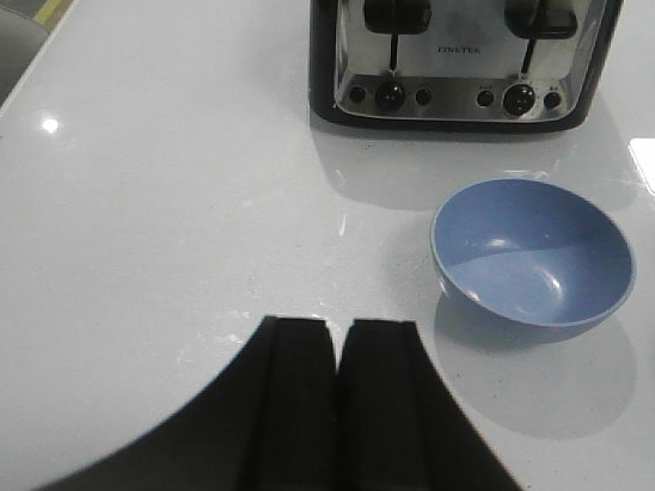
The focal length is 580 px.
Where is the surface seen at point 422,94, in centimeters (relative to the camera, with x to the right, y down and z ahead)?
(8.6, -13.6, 52.3)

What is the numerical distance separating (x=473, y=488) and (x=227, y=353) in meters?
0.35

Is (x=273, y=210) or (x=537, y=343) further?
(x=273, y=210)

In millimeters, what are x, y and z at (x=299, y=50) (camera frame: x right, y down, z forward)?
(-32, -223, 668)

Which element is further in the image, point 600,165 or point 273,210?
point 600,165

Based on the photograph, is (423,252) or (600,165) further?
(600,165)

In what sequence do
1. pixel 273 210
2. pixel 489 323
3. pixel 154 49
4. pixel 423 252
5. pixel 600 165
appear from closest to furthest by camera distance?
1. pixel 489 323
2. pixel 423 252
3. pixel 273 210
4. pixel 600 165
5. pixel 154 49

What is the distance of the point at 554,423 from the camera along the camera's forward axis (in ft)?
1.22

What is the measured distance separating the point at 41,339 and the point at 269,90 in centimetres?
33.4

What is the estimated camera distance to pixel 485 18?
18.59 inches

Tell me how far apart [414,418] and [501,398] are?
0.32 metres

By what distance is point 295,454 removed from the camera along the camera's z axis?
78 mm

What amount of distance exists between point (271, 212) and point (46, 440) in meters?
0.23

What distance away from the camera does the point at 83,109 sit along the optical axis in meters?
0.59

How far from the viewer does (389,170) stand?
1.742 feet

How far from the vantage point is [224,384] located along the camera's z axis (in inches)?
3.60

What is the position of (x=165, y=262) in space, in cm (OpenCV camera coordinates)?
(-12.6, 1.3, 46.1)

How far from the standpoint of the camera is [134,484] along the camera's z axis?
67 millimetres

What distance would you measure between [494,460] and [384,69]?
1.555 feet

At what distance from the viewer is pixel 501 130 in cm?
54.3

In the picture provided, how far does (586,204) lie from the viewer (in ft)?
1.39

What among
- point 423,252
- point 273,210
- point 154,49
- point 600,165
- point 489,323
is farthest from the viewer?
point 154,49
